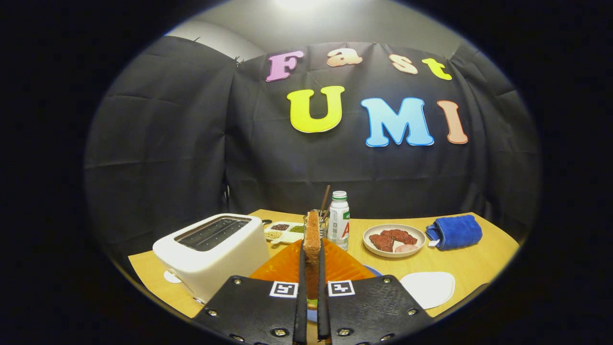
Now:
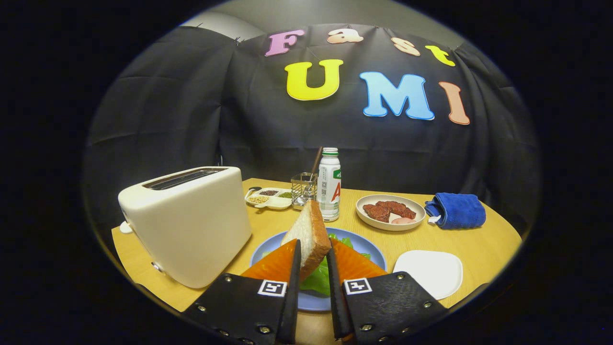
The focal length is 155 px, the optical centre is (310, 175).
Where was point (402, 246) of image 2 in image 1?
[404, 270]
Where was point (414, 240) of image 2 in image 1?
[414, 264]
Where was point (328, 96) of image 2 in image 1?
[331, 127]
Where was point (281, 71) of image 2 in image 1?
[284, 99]
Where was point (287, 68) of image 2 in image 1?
[289, 96]
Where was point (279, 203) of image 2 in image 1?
[292, 238]
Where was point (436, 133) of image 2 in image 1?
[436, 157]
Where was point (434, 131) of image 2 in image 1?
[434, 155]
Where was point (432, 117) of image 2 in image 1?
[431, 141]
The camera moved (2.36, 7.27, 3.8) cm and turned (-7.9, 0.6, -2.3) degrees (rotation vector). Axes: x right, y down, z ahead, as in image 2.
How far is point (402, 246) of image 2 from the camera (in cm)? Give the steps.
Match in image 1: (404, 270)
Lens distortion: too large to triangulate
Depth ≈ 25.3 cm
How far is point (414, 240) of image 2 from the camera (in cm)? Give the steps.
Match in image 1: (414, 264)
Lens distortion: too large to triangulate
Depth ≈ 26.2 cm
